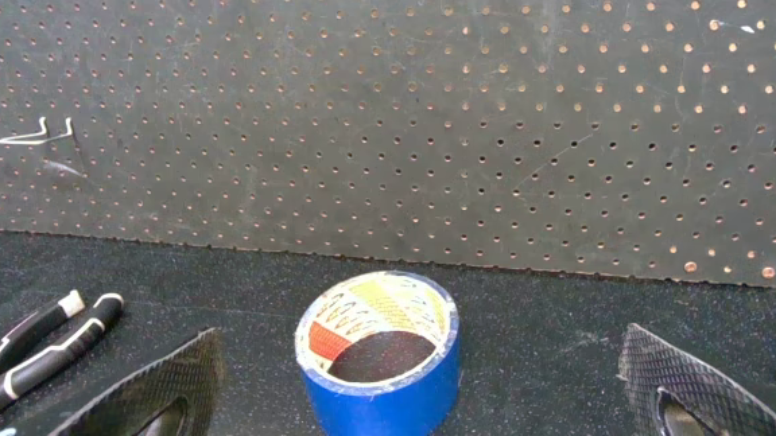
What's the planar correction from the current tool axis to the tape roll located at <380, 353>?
3 cm left and 15 cm down
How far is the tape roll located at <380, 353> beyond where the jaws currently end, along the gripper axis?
approximately 13 cm
